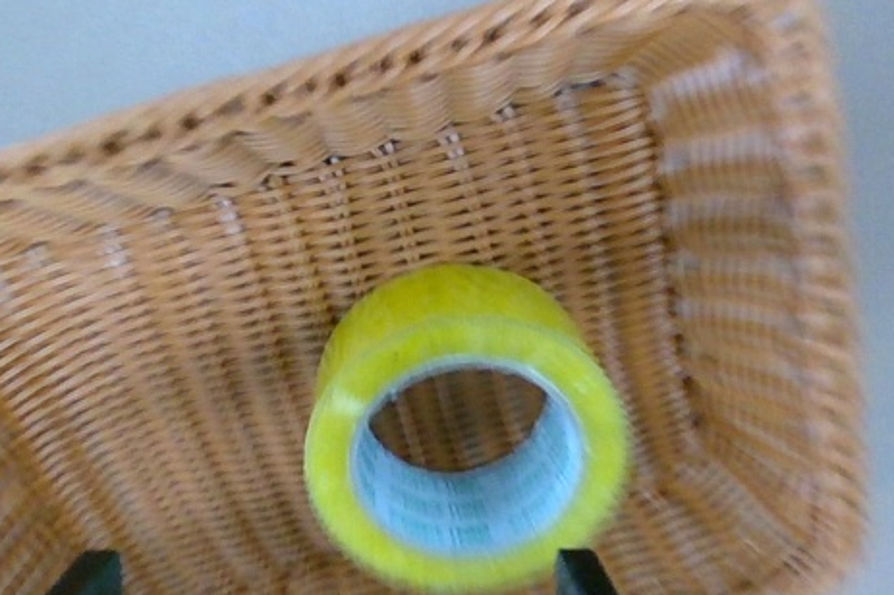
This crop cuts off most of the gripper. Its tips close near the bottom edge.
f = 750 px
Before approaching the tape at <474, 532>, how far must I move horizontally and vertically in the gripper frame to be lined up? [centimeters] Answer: Right: 4.2 cm; down: 4.0 cm.
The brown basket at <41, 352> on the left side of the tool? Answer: Yes.
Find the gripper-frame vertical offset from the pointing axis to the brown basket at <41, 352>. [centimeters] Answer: Up: 2.5 cm.
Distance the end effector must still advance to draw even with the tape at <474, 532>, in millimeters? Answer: 113 mm.
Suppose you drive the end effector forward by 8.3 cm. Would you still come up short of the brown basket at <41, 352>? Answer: Yes.
